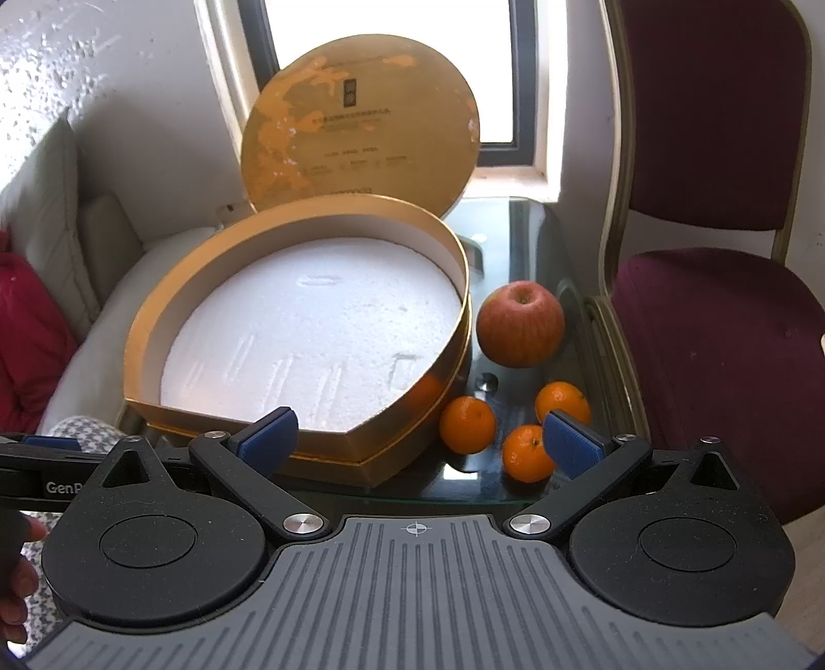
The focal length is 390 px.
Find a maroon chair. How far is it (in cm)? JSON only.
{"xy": [712, 320], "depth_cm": 33.9}
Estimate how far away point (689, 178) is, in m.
0.401
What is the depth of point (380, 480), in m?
0.295
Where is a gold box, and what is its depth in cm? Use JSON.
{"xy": [413, 444], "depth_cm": 29.5}
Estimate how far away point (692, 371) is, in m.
0.309
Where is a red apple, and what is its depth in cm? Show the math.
Location: (520, 323)
Edge pixels: (476, 324), (565, 324)
Size in the image = 565 - 476 = 89 px
True size ~ 7.9 cm
Depth = focal length * true size / size in the image = 390 * 7.9 / 89 = 34.6 cm
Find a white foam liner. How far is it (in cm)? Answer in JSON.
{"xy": [320, 351], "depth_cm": 37.9}
